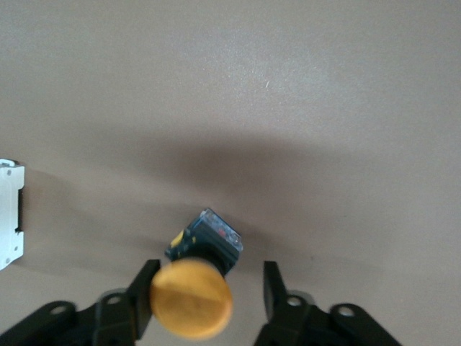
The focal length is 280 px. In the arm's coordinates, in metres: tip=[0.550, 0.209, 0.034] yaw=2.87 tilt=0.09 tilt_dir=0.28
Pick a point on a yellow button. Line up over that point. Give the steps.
Yellow button: pixel (191, 297)
Going straight down, the gripper lands at: (213, 275)
Offset right in the image ~ -0.005 m
Offset up in the image ~ 0.011 m, ignoring height (the point only appears below the landing spot because of the viewpoint)
Image right, in the arm's axes = (cos(yaw), sin(yaw)) = (cos(2.87), sin(2.87)) = (-0.963, 0.268)
Image up, in the arm's axes = (-sin(yaw), cos(yaw)) = (-0.268, -0.963)
Move = offset right * image right + offset up * image up = -0.005 * (-0.963, 0.268) + 0.011 * (-0.268, -0.963) = (0.002, -0.012) m
Goal = tip + move = (0.550, 0.209) + (0.002, -0.012) = (0.552, 0.197) m
Length of the move = sqrt(0.002**2 + (-0.012)**2) = 0.012 m
Already lined up (within 0.02 m)? 0.012 < 0.02, so yes
